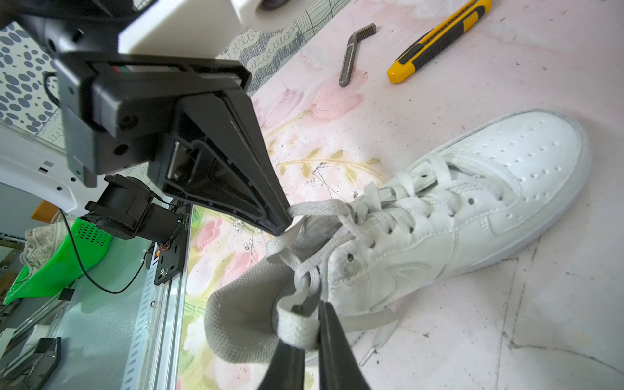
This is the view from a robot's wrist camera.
The depth of the surface at (523,190) is 13 centimetres.
In this image, the depth of the surface at (394,369) is roughly 17 centimetres.
In camera coordinates, the surface at (74,65) has a depth of 8 centimetres.
From the lens, the surface at (507,135) is about 15 centimetres away.
Seen from the camera, the surface at (297,23) lies at a depth of 54 centimetres.
Between the surface at (401,272) and the surface at (77,84), the one closer to the camera is the surface at (77,84).
Measured in 3D, the distance from the surface at (523,190) to the surface at (77,84) is 23 centimetres.
